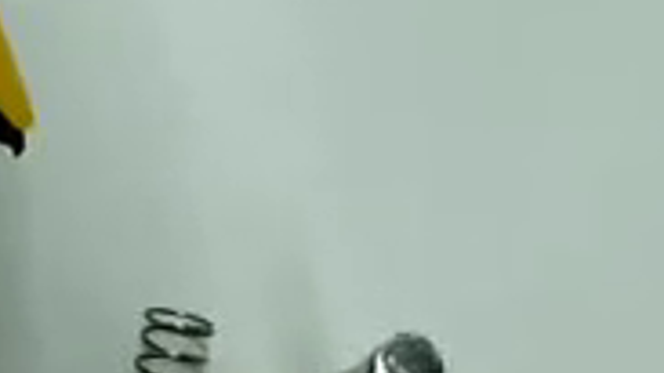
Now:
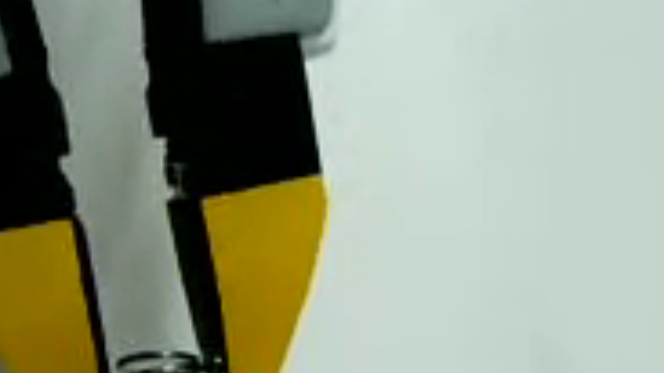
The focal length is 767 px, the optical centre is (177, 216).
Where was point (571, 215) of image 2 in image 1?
[259, 23]
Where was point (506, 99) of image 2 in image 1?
out of view
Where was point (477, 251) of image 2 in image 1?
[143, 101]
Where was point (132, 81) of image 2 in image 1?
out of view
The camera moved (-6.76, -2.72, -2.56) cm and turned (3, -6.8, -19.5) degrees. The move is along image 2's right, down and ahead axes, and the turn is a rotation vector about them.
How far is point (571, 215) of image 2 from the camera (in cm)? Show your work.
Match in image 1: (259, 23)
Lens distortion: too large to triangulate
Depth: about 22.7 cm
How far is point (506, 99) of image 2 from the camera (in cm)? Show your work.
Match in image 1: out of view, so can't triangulate
Depth: about 24.4 cm
